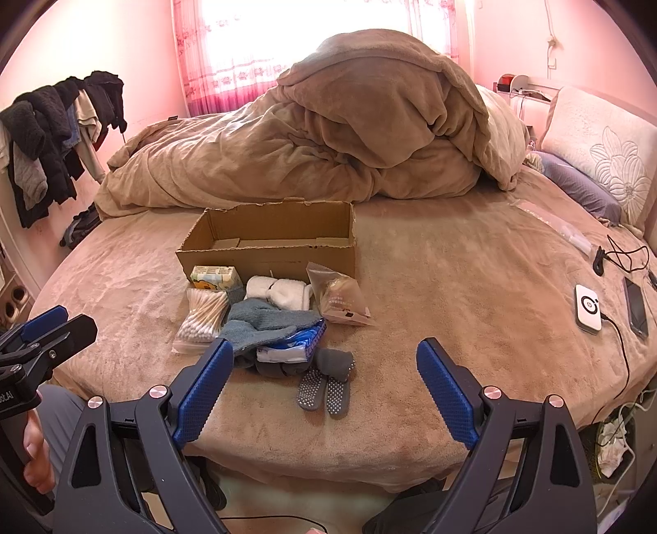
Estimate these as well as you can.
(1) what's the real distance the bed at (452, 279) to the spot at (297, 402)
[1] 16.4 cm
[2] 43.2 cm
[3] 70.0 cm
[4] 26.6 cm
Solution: [4]
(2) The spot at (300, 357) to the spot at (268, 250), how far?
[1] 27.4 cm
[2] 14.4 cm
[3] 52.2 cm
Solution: [2]
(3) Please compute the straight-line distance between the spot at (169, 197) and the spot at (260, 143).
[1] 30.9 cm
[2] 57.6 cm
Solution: [1]
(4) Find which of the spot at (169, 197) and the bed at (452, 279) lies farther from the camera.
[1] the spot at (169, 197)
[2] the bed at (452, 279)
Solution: [1]
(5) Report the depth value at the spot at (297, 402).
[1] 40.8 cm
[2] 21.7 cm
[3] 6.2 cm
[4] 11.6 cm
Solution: [2]
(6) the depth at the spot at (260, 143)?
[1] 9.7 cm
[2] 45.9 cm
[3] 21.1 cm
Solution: [2]
